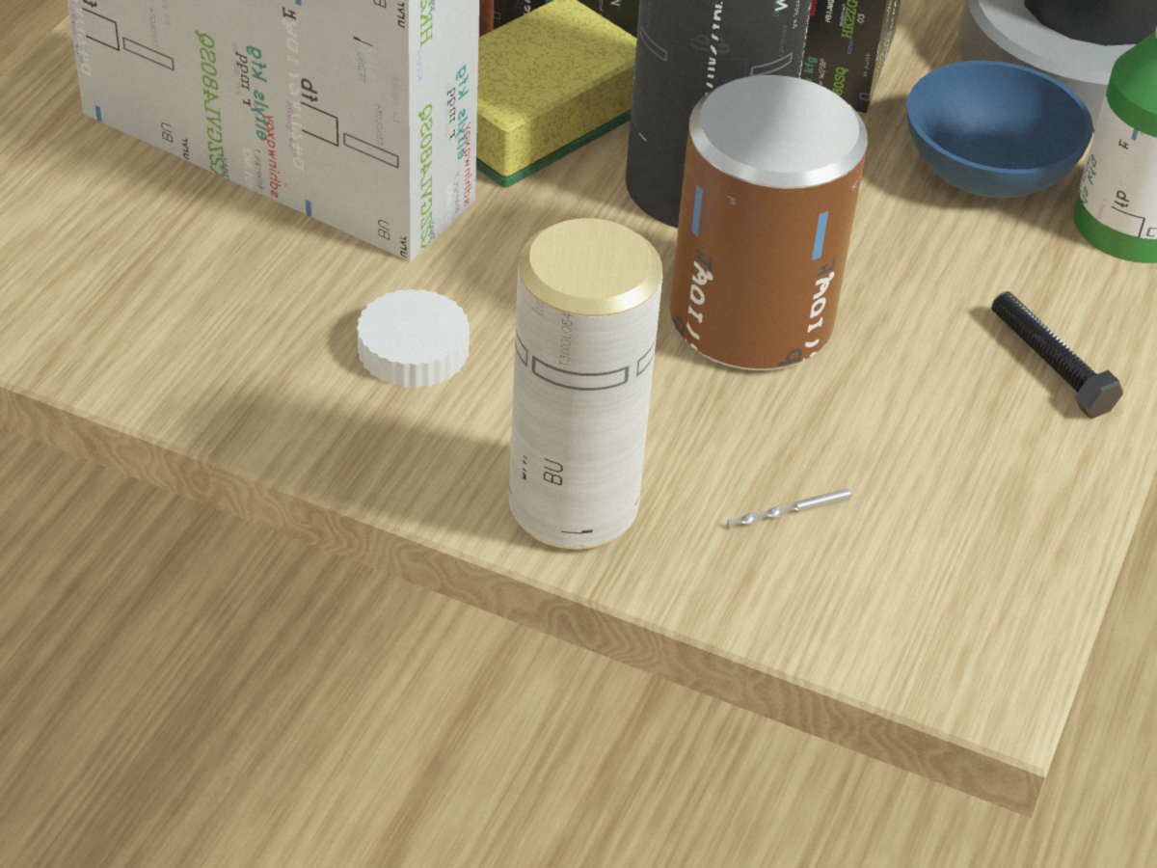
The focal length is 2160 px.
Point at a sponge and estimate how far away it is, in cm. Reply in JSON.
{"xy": [550, 88], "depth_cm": 102.6}
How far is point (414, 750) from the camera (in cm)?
176.7
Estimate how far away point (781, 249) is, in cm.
89.4
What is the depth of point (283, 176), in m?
0.998
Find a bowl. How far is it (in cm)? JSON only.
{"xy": [997, 127], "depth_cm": 107.2}
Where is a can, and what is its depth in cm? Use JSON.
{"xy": [581, 380], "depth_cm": 79.8}
